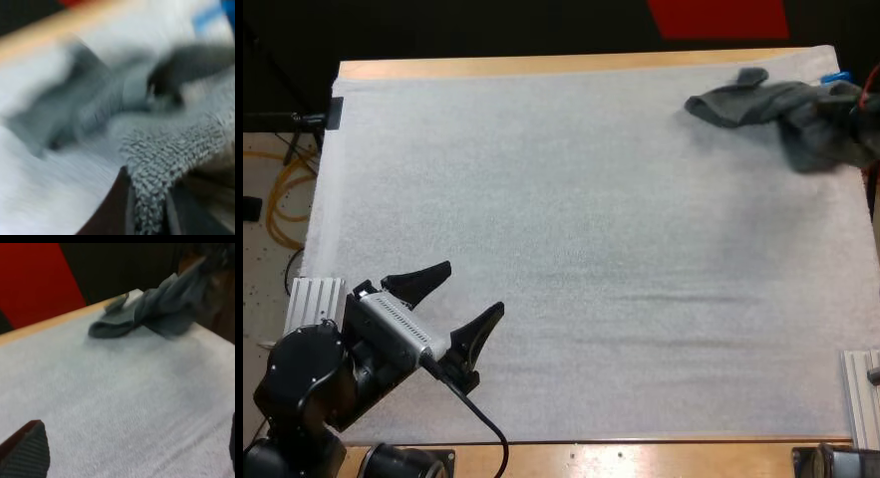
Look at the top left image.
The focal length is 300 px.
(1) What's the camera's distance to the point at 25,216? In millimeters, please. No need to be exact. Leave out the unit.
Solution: 353
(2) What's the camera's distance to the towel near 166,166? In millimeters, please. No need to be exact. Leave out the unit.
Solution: 100
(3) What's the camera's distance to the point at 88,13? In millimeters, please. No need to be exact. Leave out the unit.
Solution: 423
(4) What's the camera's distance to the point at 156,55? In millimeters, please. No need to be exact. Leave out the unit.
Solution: 366
